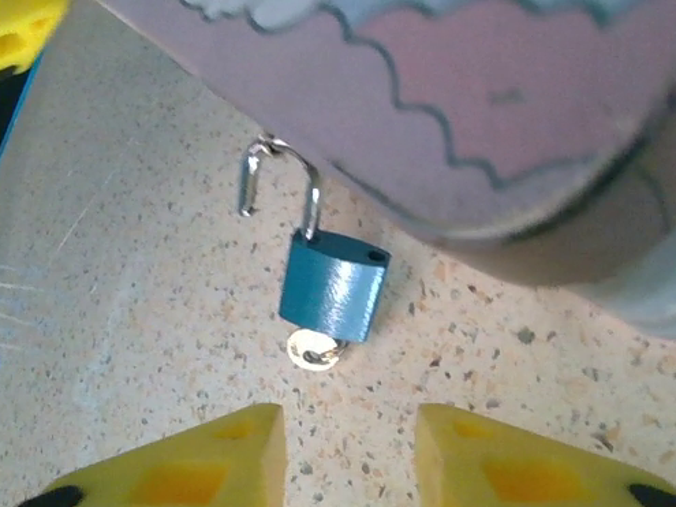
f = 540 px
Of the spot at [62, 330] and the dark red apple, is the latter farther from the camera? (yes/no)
I can't find the dark red apple in this picture.
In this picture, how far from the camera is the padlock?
About 12.8 centimetres from the camera.
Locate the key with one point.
[312, 351]
